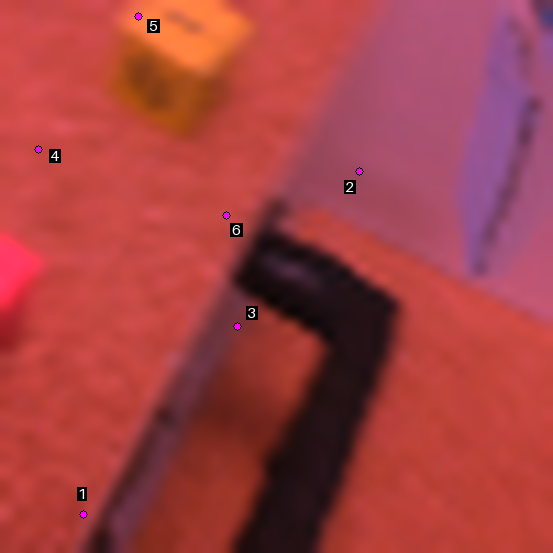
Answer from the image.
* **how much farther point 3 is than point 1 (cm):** 31.9
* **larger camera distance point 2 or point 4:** point 2
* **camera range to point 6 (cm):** 40.2
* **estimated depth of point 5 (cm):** 38.9
